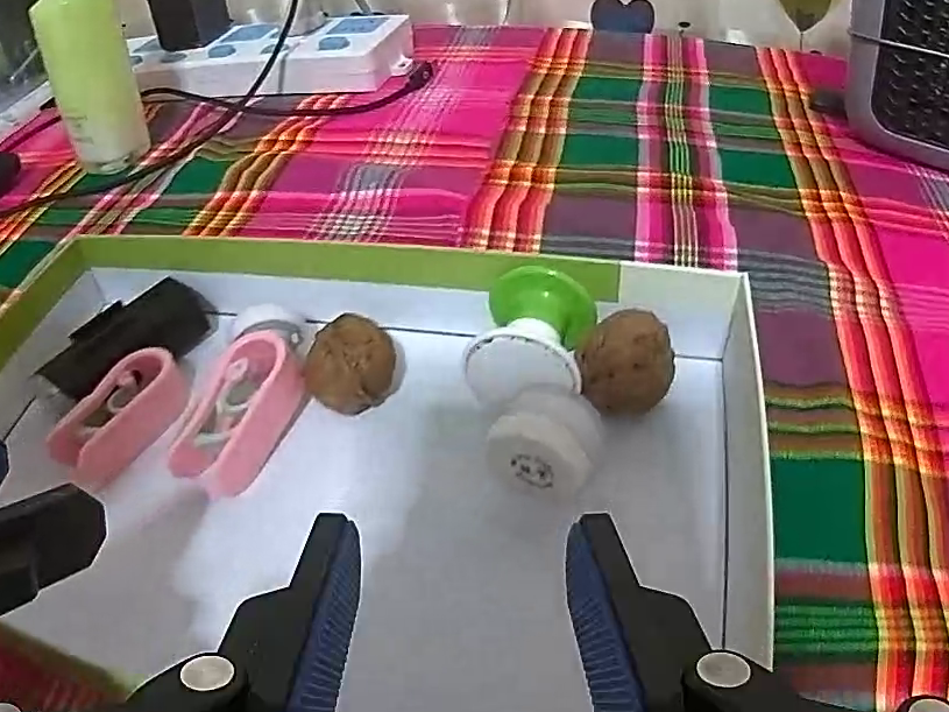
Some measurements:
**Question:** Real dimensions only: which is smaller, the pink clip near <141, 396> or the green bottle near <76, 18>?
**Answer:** pink clip

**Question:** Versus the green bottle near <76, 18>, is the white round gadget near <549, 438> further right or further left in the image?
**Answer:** right

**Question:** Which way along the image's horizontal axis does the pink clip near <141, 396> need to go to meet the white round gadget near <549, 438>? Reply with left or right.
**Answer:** right

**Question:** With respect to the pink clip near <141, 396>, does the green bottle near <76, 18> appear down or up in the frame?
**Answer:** up

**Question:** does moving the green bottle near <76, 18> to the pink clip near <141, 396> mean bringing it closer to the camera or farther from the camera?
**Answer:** closer

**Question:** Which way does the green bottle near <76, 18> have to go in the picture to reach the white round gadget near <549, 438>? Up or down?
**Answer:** down

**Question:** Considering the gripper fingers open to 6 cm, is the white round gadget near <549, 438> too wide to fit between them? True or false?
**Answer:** False.

